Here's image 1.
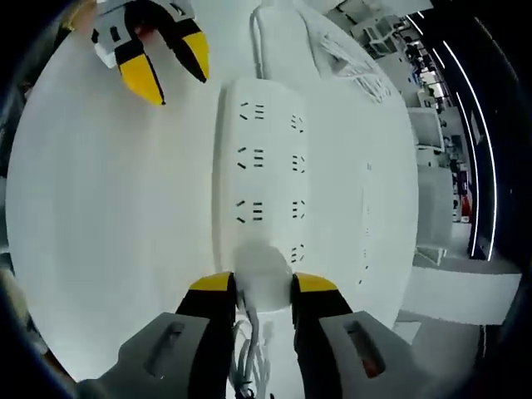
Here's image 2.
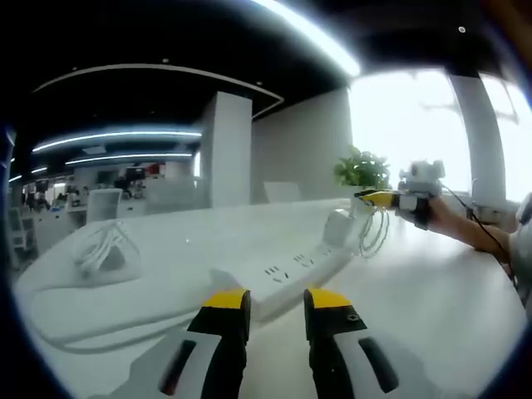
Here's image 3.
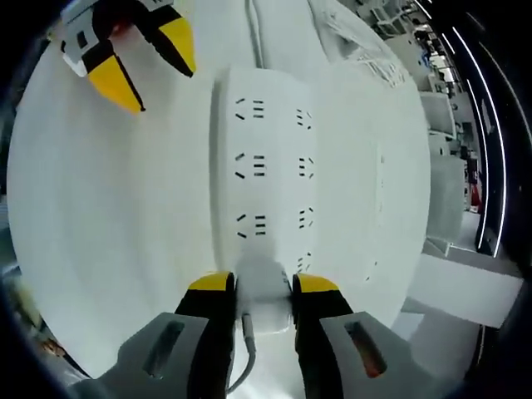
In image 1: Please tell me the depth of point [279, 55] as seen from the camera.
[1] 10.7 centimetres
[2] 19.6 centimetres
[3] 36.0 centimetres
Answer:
2
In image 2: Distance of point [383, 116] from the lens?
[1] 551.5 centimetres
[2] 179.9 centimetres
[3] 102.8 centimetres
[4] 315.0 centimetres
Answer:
2
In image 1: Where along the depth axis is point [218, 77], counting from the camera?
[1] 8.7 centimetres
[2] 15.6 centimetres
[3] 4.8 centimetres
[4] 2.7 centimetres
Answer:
2
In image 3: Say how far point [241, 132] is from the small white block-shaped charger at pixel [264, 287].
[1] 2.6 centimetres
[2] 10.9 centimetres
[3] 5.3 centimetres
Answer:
2
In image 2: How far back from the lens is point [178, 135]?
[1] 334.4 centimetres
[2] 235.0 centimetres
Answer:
1
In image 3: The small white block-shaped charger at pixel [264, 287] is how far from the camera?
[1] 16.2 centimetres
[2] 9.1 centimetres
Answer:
2
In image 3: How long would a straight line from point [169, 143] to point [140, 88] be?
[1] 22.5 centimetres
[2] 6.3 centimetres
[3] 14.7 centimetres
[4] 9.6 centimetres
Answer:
2
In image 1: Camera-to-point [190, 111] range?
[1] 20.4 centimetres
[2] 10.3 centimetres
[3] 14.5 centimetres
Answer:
3
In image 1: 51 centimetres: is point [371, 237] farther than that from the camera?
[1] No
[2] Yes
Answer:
1
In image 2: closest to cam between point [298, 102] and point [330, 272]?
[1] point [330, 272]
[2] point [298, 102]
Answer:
1
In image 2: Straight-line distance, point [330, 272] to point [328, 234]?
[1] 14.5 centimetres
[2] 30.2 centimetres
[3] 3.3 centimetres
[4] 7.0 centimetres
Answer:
4
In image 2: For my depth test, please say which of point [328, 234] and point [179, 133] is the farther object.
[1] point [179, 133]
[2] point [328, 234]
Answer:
1
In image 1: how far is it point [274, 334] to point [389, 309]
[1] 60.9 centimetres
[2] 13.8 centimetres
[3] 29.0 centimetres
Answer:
1
